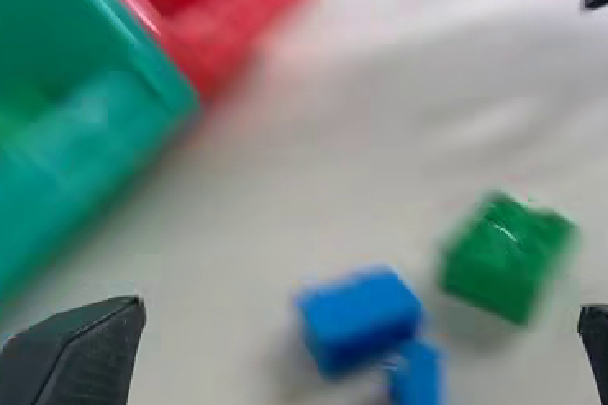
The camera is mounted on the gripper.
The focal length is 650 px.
Q1. Is the green block at x=502, y=256's width bigger than 2 centimetres? (yes/no)
A1. Yes

